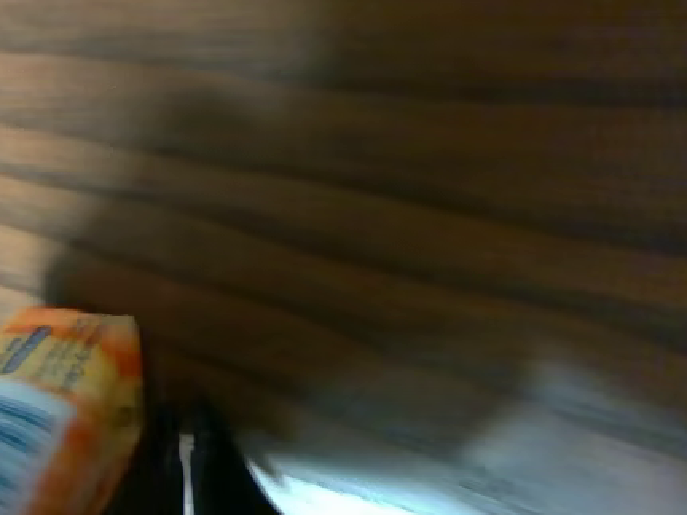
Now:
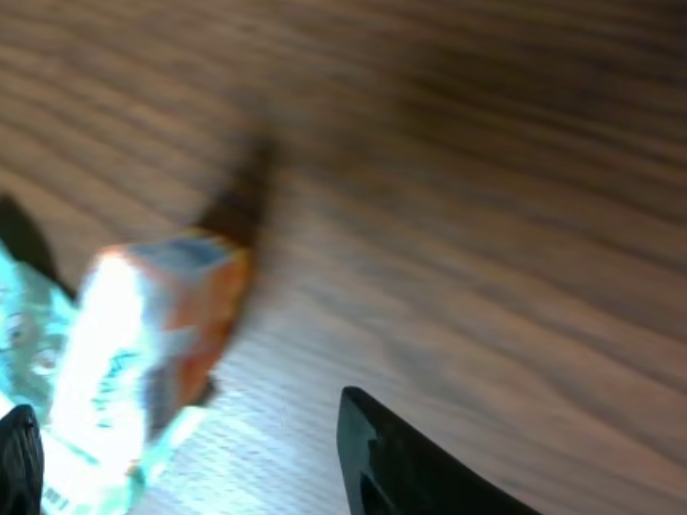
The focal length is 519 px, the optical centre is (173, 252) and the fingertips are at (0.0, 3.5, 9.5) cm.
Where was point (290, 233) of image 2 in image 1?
[183, 272]
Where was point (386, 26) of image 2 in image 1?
out of view
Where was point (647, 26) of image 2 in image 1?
out of view
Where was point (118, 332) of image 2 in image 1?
out of view
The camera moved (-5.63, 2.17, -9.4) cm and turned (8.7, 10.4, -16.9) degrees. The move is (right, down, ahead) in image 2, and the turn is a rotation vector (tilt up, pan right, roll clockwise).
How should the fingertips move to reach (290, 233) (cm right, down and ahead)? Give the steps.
Same point in image 1: (183, 272)
Lens distortion: small
With the camera's turn undone = (183, 272) rotated by (-8.7, -10.4, 16.9) degrees = (70, 340)
Parallax in x = 70 - 290 = -220 px
Pixels from centre = 70 - 173 = -103 px
Depth = (focal length * move right - pixels from centre * move ahead) / parallax = (519 * (-5.63) - (-103) * (-9.4)) / (-220) = (-2921.97 - 968.2) / (-220) = -3890.17 / (-220) = 17.7 cm
Right of the camera = (x - centre x) * depth / focal length = (290 - 173) * 17.7 / 519 = 4.0 cm
Down from the camera = (y - centre y) * depth / focal length = (233 - 252) * 17.7 / 519 = -0.6 cm
From the fingertips = (right, down, depth) - fingertips = (4.0, -0.6, 17.7) - (0.0, 3.5, 9.5) = (4.0, -4.1, 8.2) cm
Would closing now pinch that exact spot? no
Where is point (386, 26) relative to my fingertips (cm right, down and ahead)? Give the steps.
Same point in image 1: out of view, so can't triangulate
Depth by eye ≈ 16.2 cm
Right of the camera = (x - centre x) * depth / focal length = (386 - 173) * 16.2 / 519 = 6.6 cm
Down from the camera = (y - centre y) * depth / focal length = (26 - 252) * 16.2 / 519 = -7.1 cm
From the fingertips = (right, down, depth) - fingertips = (6.6, -7.1, 16.2) - (0.0, 3.5, 9.5) = (6.6, -10.6, 6.7) cm
Would closing now pinch that exact spot? no
